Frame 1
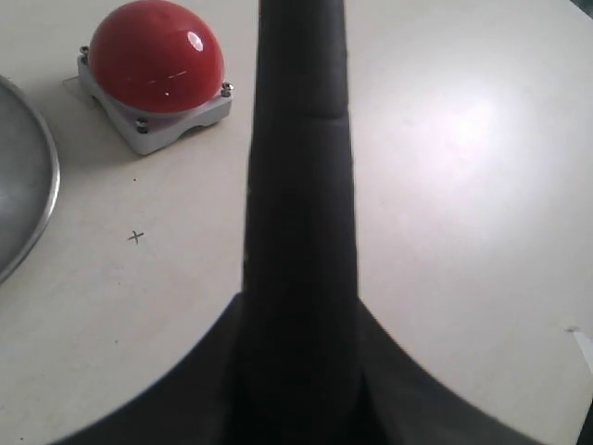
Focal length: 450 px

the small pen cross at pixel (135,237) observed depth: 30 centimetres
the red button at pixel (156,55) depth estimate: 29 centimetres
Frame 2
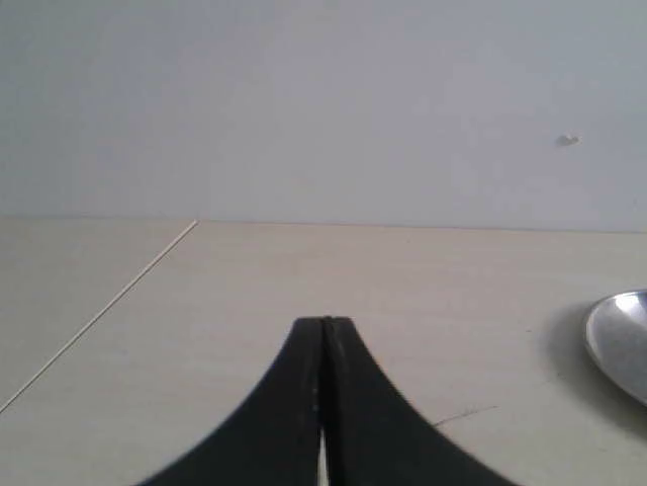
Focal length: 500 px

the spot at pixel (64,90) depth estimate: 68 centimetres
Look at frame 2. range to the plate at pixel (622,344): 44 centimetres
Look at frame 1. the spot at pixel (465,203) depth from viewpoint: 41 centimetres
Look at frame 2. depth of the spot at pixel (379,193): 69 centimetres
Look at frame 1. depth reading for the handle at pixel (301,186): 7 centimetres
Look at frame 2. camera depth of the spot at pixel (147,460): 36 centimetres
